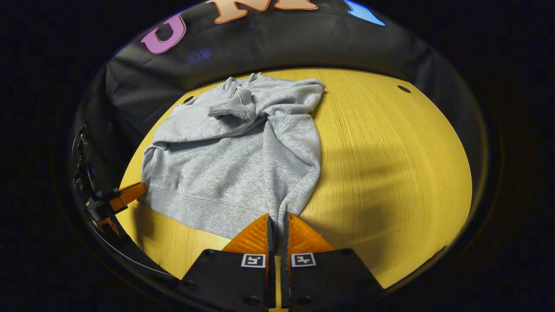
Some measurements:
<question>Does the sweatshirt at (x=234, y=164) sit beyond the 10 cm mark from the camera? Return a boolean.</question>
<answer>True</answer>
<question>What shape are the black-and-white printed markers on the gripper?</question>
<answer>Square</answer>
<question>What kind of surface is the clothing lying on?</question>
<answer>A light wood-grain tabletop</answer>
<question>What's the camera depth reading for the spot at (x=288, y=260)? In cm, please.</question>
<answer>The depth is 6.2 cm.</answer>
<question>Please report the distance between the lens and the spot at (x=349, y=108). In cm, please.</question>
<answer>Looks like 24.2 cm.</answer>
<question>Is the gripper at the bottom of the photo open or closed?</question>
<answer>Nearly closed, with a narrow gap</answer>
